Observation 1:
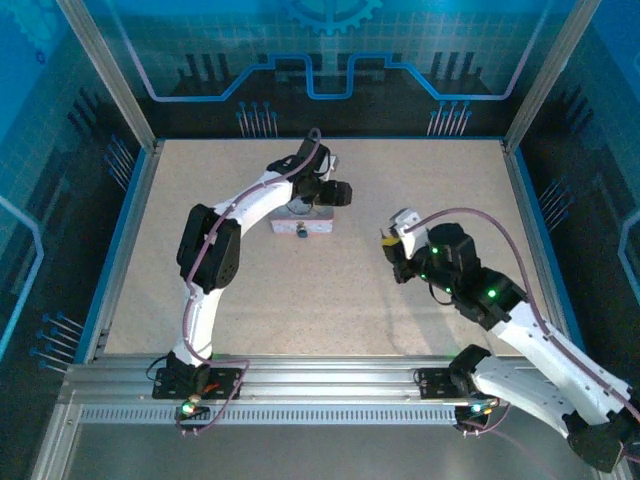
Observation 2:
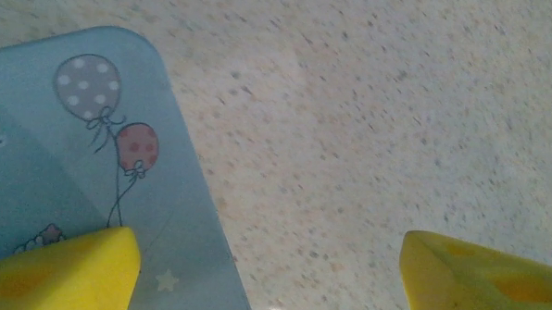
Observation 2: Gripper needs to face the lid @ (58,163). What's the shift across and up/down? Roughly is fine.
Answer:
2 in left and 1 in up.
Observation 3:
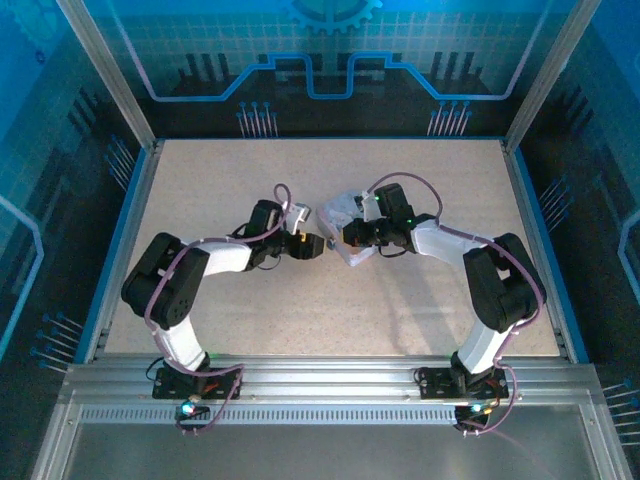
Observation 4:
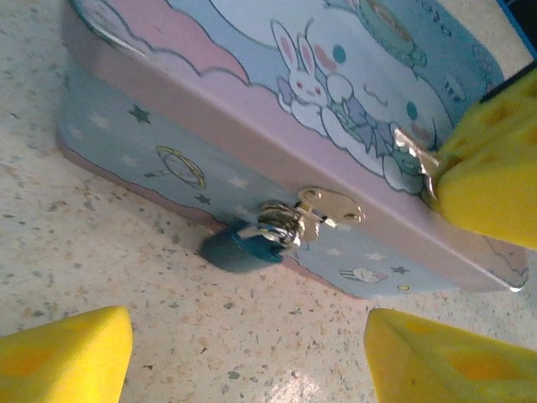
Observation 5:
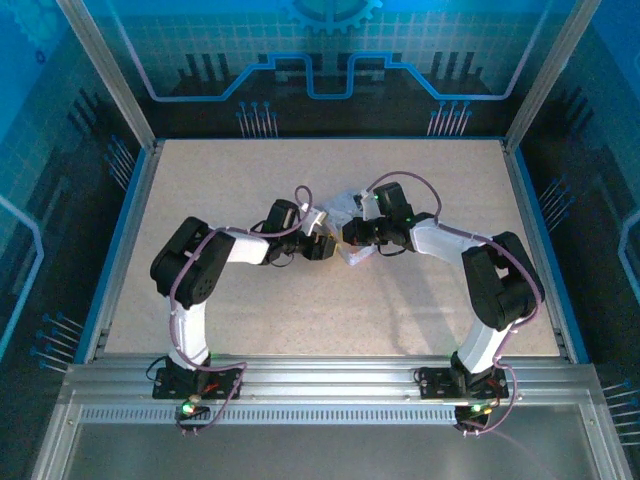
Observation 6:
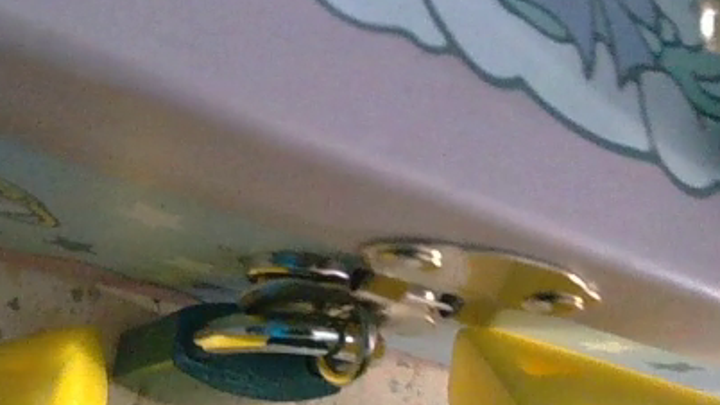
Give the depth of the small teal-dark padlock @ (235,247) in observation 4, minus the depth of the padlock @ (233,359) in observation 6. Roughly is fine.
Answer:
2 in.
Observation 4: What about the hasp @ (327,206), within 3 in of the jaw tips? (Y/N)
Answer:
Y.
